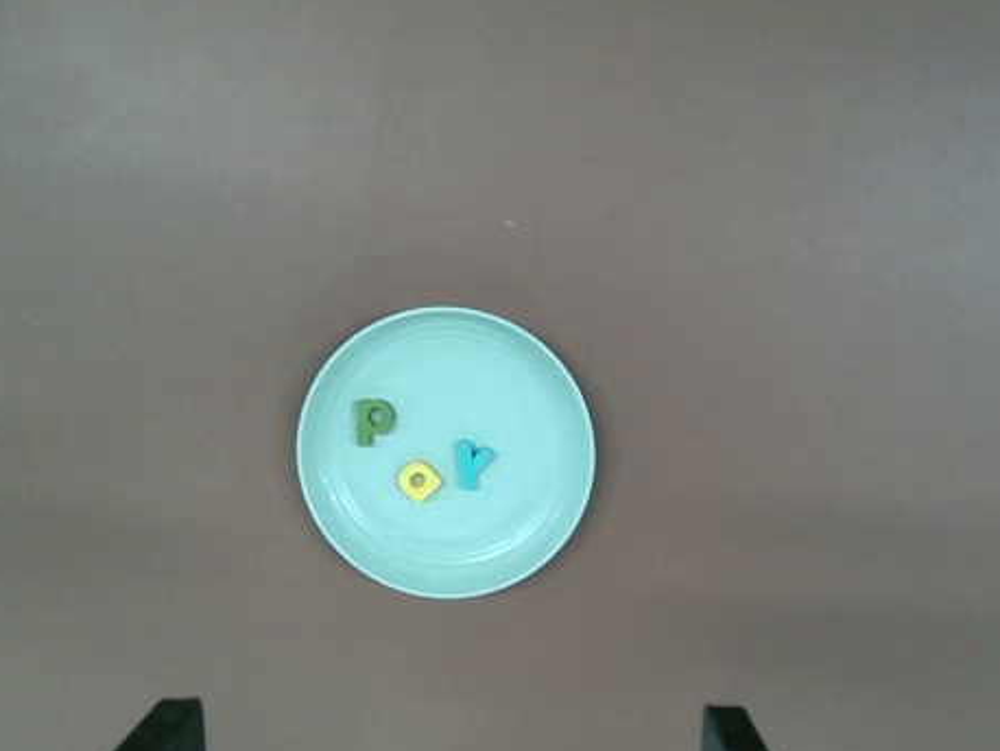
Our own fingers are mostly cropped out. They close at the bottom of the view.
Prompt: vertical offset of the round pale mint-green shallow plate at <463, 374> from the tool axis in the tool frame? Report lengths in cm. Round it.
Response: 4 centimetres up.

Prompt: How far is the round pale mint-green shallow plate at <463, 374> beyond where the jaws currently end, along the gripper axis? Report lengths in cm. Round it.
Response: 42 centimetres.

